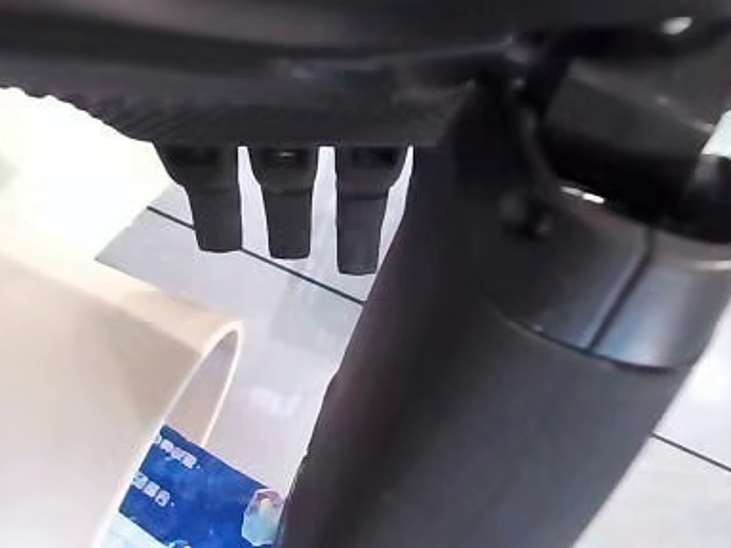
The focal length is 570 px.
The z-distance from the camera to the surface at (707, 164) is 5.5 centimeters.
Comparing how far the surface at (305, 31) and the surface at (678, 472) are from the camera, the farther is the surface at (678, 472).
The camera is separated from the surface at (115, 349) by 9.5 centimeters.
The surface at (627, 415) appears at a camera distance of 5.3 centimeters.
